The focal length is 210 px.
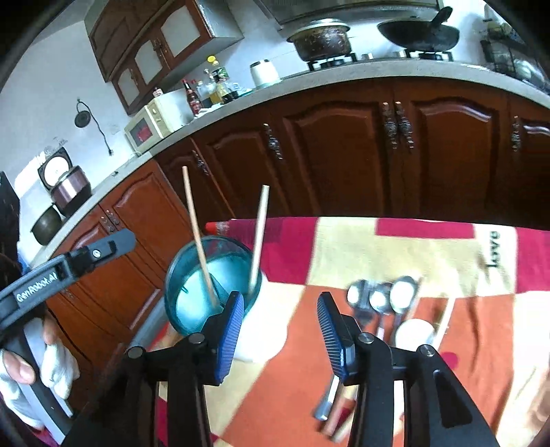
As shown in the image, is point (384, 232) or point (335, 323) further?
point (384, 232)

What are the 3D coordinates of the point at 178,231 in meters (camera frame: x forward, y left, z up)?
(1.148, 0.573, 0.069)

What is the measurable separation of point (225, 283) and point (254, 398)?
157 millimetres

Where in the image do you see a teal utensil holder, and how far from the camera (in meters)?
[189,298], 0.242 meters

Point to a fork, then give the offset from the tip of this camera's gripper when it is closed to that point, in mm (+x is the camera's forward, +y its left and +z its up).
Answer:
[363, 314], offset (121, -112, -56)

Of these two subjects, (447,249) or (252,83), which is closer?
(447,249)

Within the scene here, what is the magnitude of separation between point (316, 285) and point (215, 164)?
2.468ft

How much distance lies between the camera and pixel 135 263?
935 mm

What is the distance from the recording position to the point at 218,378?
0.217ft

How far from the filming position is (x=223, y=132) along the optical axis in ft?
2.35

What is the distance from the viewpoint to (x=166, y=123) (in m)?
1.00

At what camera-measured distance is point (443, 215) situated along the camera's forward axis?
562 millimetres

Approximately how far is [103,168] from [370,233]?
1688 millimetres

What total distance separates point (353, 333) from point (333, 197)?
2.325 ft

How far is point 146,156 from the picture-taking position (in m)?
0.94

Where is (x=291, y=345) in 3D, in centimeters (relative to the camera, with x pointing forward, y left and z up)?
(25.9, -1.9, -13.5)

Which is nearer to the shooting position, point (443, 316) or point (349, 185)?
point (443, 316)

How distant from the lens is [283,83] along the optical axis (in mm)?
492

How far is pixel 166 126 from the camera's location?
1019 millimetres
